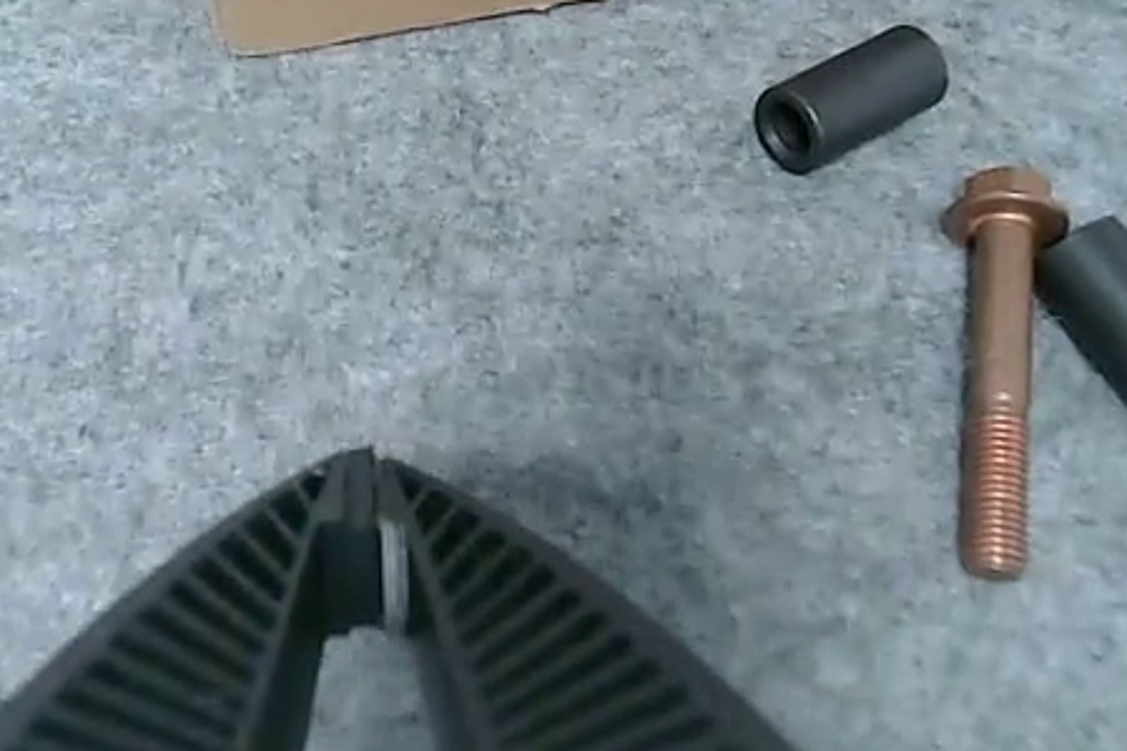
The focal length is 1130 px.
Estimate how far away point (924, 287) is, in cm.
20.3
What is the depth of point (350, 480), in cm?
13.1
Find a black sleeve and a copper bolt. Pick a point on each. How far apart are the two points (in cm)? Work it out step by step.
Black sleeve: pixel (849, 94), depth ~ 20.1 cm
Copper bolt: pixel (1000, 378), depth ~ 18.3 cm
Gap in the image plane ~ 5.1 cm
Depth gap = 20.1 - 18.3 = 1.8 cm
Total distance = sqrt(gap in the image plane**2 + depth gap**2) = sqrt(5.1**2 + 1.8**2) = 5.4 cm
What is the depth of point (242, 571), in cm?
11.3
